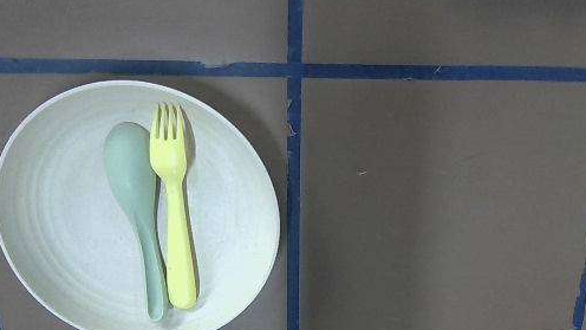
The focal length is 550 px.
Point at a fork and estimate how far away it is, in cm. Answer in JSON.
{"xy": [168, 130], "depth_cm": 38.1}
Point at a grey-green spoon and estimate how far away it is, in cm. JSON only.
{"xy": [134, 181], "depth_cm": 39.1}
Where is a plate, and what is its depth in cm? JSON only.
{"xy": [65, 234], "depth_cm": 41.4}
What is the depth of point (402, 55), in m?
0.383
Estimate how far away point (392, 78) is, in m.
0.388
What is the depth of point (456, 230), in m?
0.430
